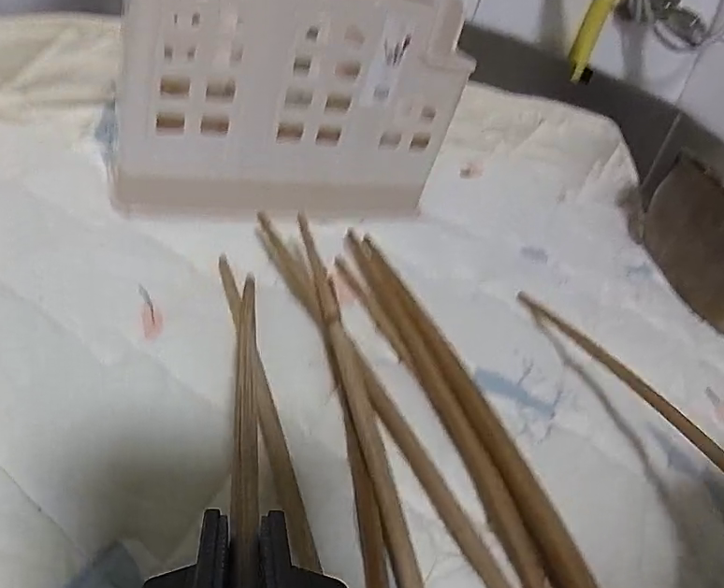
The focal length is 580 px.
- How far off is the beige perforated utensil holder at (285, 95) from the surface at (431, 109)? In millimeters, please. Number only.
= 90
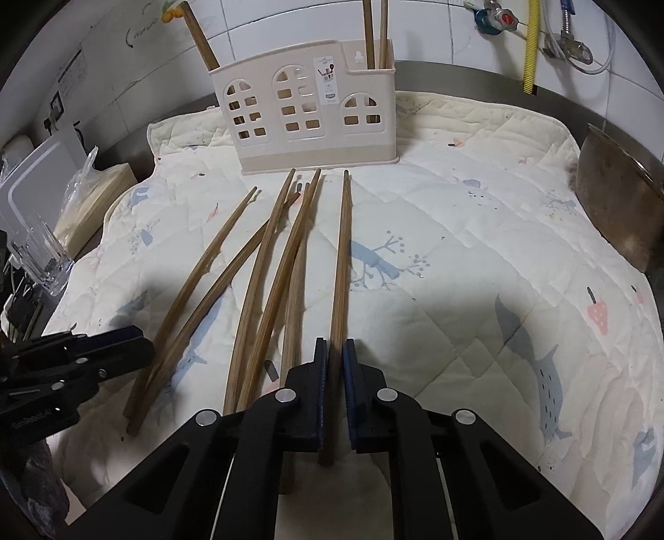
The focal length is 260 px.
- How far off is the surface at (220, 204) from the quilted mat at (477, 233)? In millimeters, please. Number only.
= 247
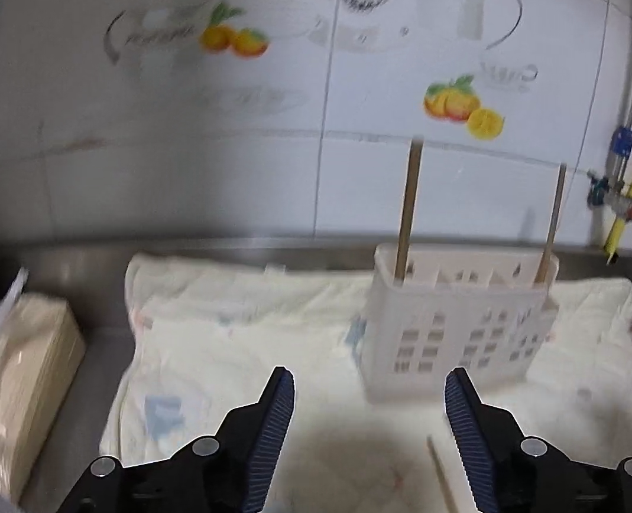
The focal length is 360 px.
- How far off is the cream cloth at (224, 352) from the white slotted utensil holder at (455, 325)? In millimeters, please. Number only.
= 234
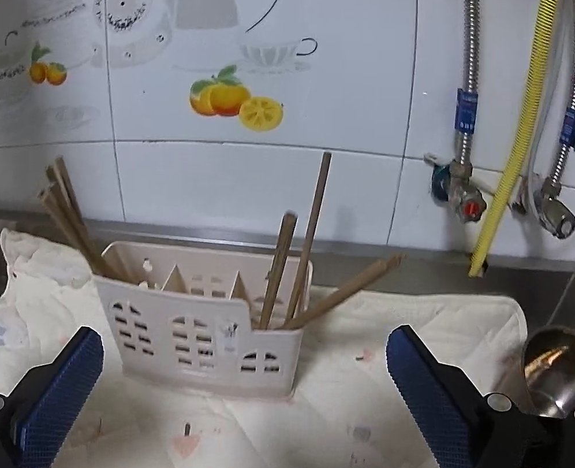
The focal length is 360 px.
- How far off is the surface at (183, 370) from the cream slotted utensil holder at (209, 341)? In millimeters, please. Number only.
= 60
